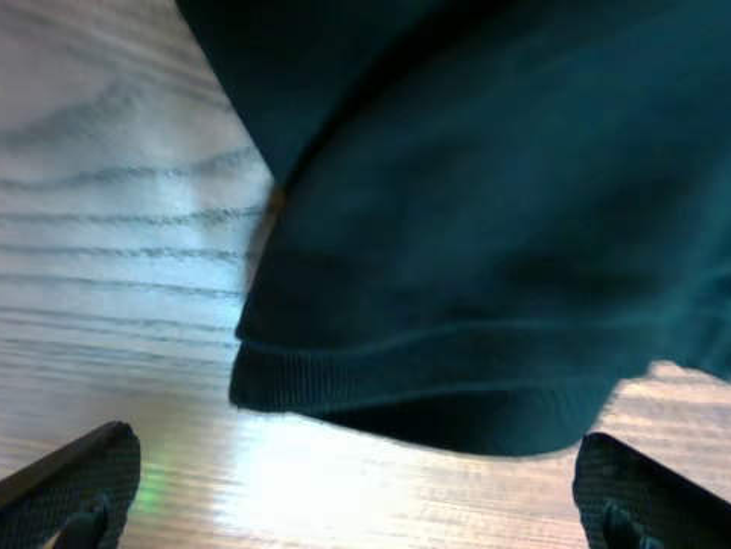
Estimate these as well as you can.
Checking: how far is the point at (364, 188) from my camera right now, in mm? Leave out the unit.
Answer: 103
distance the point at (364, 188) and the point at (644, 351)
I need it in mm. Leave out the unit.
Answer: 84
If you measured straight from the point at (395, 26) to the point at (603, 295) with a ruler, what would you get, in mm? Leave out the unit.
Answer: 76
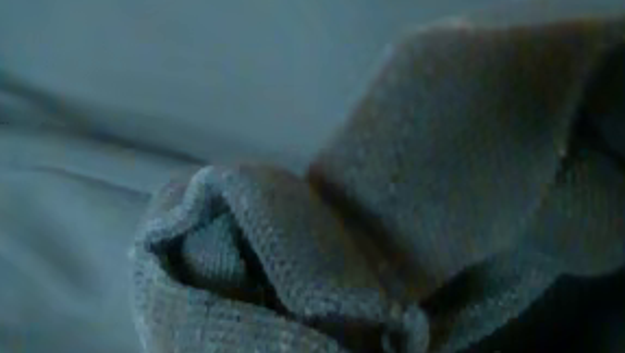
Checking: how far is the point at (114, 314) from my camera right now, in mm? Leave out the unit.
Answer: 242
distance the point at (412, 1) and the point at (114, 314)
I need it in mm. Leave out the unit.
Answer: 144
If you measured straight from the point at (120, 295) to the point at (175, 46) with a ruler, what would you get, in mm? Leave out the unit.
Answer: 87
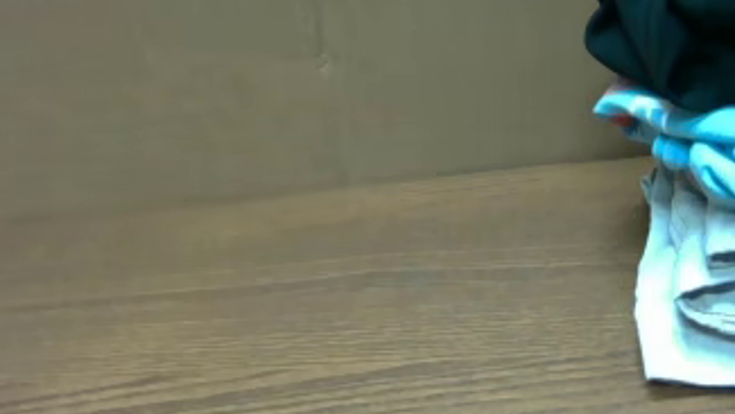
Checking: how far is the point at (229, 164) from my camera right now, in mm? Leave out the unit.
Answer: 662
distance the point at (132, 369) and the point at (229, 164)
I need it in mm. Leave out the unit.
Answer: 248
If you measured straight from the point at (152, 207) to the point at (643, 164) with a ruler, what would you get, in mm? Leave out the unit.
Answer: 439
